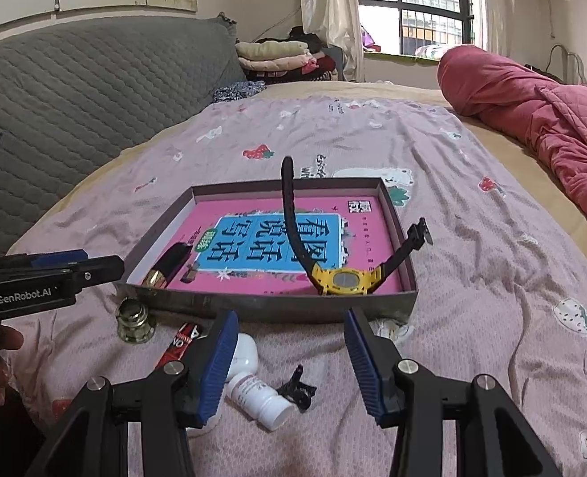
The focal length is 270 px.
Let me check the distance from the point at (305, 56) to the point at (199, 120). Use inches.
around 50.5 inches
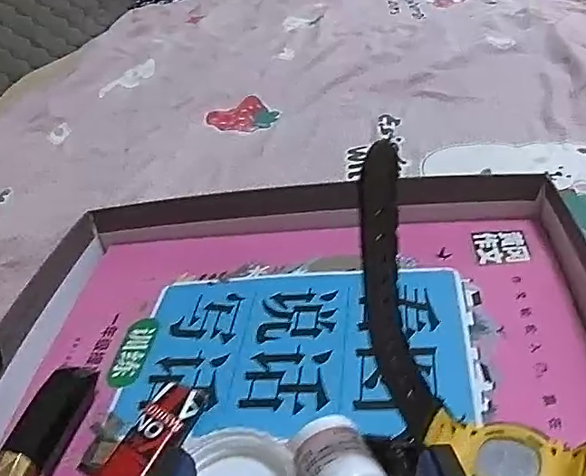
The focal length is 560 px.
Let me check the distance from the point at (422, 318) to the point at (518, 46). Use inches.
around 18.2 inches
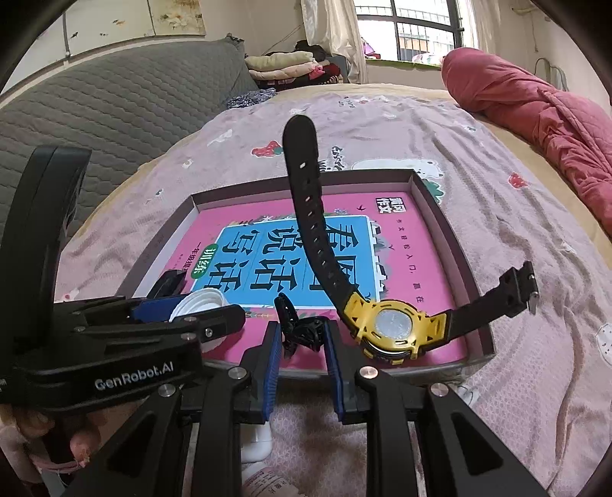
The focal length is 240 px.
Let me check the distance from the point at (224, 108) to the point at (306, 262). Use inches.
around 51.5 inches
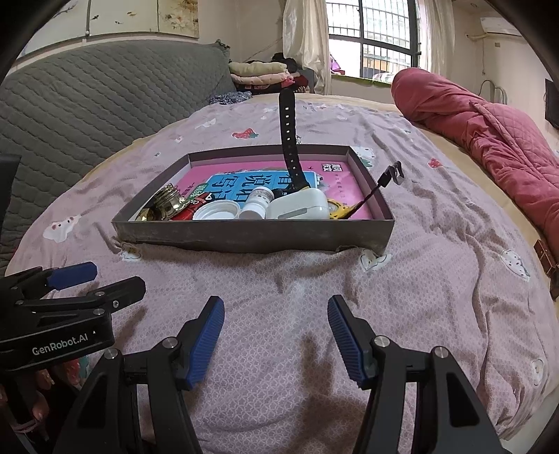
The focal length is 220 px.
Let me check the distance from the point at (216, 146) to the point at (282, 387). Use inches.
around 19.8 inches
